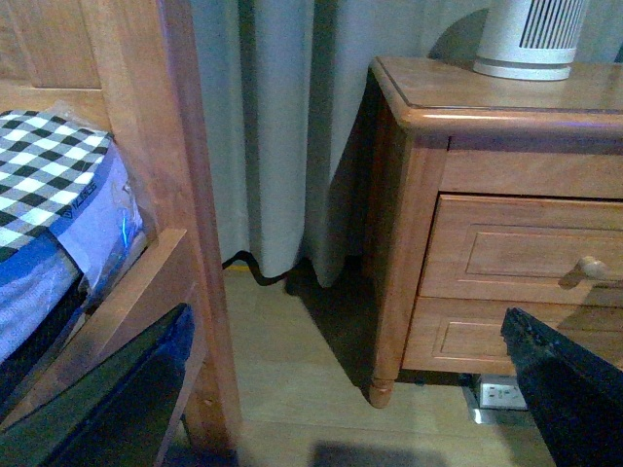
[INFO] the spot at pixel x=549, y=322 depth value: 506mm
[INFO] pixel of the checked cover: x=44, y=175
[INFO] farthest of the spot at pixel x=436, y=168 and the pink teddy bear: No pink teddy bear in this image
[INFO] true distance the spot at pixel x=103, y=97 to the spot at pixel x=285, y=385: 553mm
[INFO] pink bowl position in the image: Not in frame
